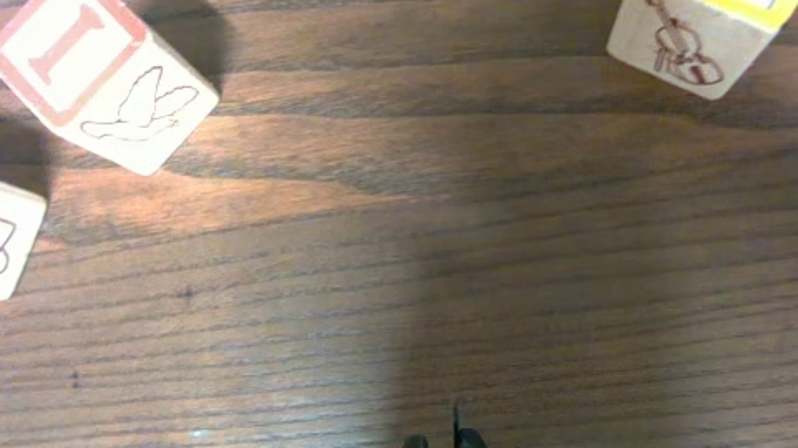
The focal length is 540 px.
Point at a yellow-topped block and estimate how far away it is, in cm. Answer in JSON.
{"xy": [702, 30], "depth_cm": 10.8}
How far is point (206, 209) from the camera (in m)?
0.139
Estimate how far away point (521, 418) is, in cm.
12.4
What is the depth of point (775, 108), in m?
0.125
